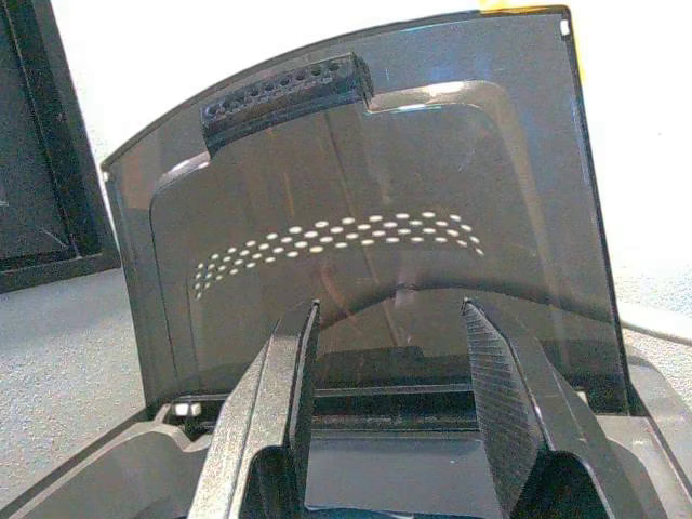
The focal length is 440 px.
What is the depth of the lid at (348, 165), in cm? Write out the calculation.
True span ≈ 27.7 cm
Edge pixels: (328, 41), (384, 385)
Span in pixels = √((384 - 328)² + (385 - 41)²) = 349 px
Depth = focal length × true span / span in pixels = 440 × 27.7 / 349 = 34.9 cm
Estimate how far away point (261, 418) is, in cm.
7.0
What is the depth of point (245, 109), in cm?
36.7
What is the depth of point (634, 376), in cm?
27.3
